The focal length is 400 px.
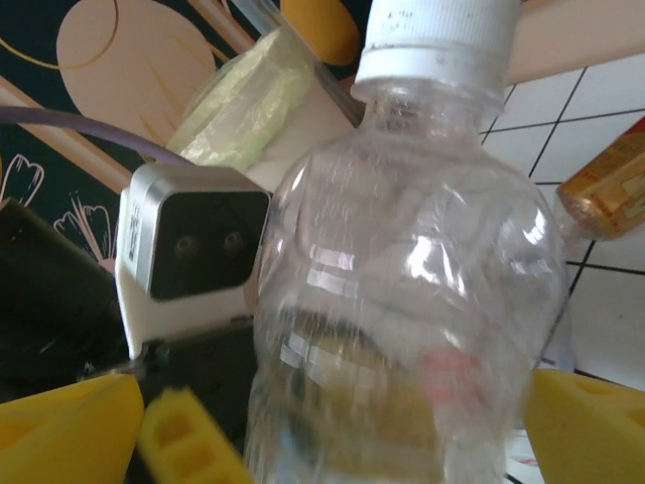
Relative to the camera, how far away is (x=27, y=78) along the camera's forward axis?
598 millimetres

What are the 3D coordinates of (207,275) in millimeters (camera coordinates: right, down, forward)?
(-42, 11, 144)

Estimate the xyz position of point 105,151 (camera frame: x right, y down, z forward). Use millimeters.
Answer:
(-365, -159, 664)

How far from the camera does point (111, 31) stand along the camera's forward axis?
651 millimetres

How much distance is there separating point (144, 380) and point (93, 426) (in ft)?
0.168

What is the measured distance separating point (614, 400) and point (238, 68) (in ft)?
2.146

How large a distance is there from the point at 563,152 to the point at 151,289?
1.625 feet

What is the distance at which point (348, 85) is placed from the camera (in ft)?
2.766

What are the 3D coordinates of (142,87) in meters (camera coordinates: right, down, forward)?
(-0.312, -0.276, 0.685)

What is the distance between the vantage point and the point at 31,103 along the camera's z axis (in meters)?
0.603

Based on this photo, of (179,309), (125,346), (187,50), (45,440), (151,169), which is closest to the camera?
(45,440)

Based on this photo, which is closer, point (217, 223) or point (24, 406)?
point (24, 406)

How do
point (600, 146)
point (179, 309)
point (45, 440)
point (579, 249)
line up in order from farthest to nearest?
point (600, 146)
point (579, 249)
point (179, 309)
point (45, 440)

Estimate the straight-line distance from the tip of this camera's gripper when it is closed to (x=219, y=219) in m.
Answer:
0.071

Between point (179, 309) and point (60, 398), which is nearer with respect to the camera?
point (60, 398)

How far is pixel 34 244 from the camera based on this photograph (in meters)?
0.170

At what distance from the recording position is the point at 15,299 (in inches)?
6.32

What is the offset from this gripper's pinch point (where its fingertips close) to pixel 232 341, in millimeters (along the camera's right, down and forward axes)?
(-36, 2, 58)

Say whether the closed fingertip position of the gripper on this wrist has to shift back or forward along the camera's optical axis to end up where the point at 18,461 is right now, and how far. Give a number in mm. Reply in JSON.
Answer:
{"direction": "back", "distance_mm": 34}

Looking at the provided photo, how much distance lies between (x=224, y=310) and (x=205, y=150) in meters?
0.322

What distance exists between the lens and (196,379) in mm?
141

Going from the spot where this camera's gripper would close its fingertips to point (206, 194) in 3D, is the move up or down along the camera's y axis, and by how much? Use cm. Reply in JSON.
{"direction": "up", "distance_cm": 5.1}

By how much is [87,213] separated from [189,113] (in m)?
0.238

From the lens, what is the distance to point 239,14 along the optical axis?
0.762m

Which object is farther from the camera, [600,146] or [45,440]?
[600,146]

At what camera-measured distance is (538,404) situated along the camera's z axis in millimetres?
86

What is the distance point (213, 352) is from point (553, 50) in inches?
23.94
